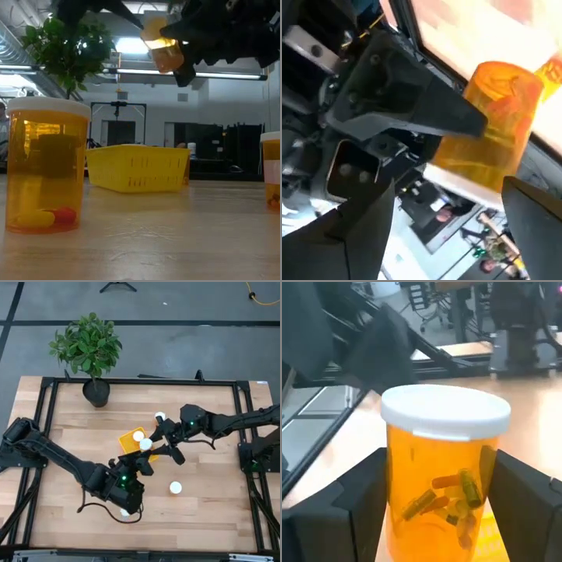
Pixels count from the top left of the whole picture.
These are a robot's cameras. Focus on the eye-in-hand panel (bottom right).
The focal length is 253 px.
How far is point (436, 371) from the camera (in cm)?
58.3
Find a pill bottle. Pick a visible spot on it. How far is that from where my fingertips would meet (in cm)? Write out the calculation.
Where the fingertips would meet: at (436, 464), depth ~ 10.9 cm
Pill bottle: at (444, 464), depth ~ 8.0 cm
Ahead = object depth - fingertip depth = 8.0 - 10.9 = -2.9 cm
Right of the fingertips ~ 0.0 cm
Down from the fingertips ~ -0.5 cm
Total distance = sqrt(ahead**2 + right**2 + down**2) = sqrt((-2.9)**2 + 0.0**2 + (-0.5)**2) = 2.9 cm
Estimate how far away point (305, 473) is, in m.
0.446
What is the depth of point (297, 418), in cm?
247.3
